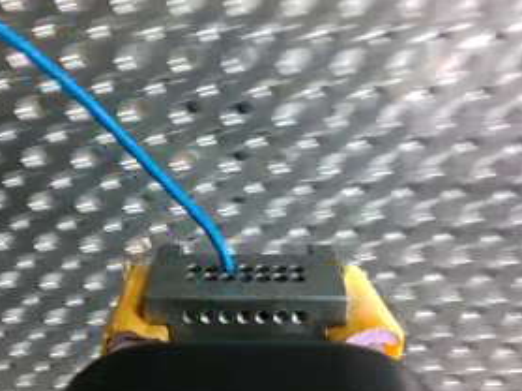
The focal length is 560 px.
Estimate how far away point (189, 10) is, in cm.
20.2
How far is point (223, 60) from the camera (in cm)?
21.0
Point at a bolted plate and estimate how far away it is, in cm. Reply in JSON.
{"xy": [378, 109], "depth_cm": 21.6}
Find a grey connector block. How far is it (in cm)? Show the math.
Pixel: (274, 302)
Edge pixels: (145, 292), (345, 292)
Apparent size = 345 - 145 = 200 px
Real size ≈ 4.4 cm
Depth = focal length · real size / apparent size = 560 · 4.4 / 200 = 12.3 cm
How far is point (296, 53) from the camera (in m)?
0.207
